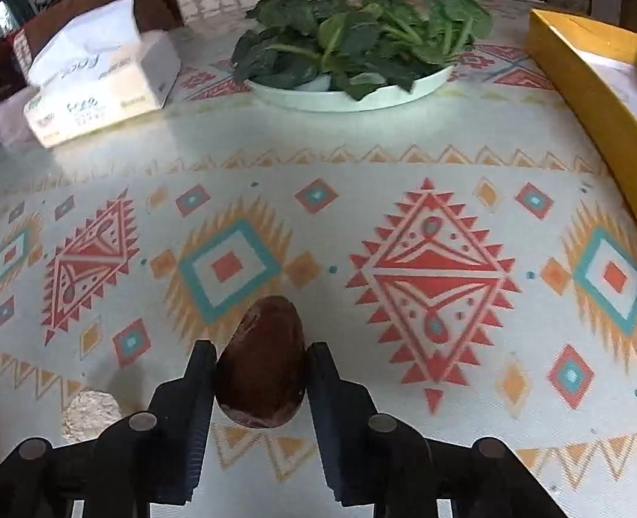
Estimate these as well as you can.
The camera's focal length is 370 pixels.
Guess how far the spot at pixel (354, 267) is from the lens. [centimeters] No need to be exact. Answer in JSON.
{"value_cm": 15}

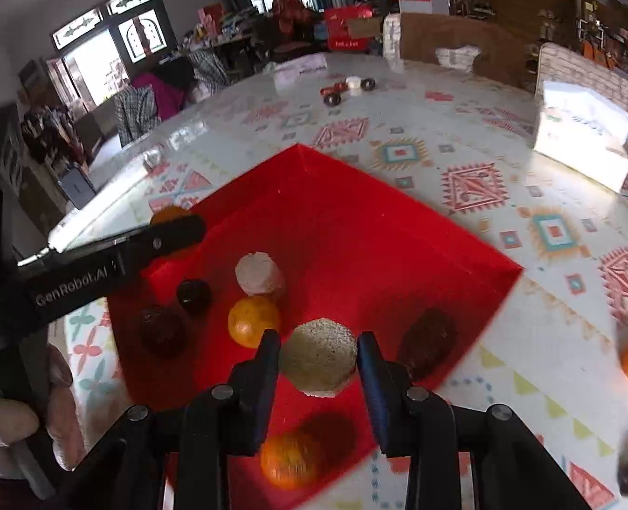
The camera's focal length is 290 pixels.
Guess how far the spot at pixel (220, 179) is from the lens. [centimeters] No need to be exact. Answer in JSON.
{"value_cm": 32}

